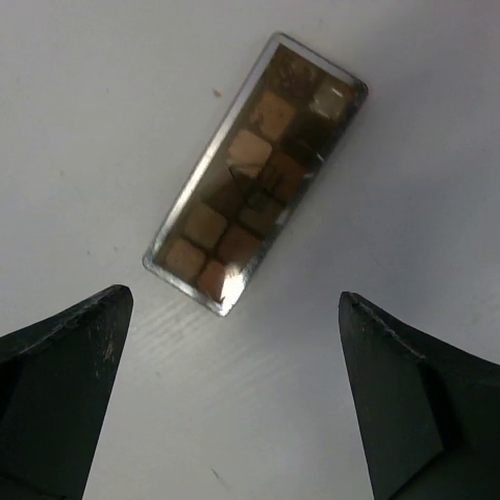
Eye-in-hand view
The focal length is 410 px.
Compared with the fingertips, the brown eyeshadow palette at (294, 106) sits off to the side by 3 cm to the right.
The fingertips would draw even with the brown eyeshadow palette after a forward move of 9 cm.
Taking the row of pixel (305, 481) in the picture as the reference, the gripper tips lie above it.
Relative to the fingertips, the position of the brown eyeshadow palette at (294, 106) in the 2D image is higher.
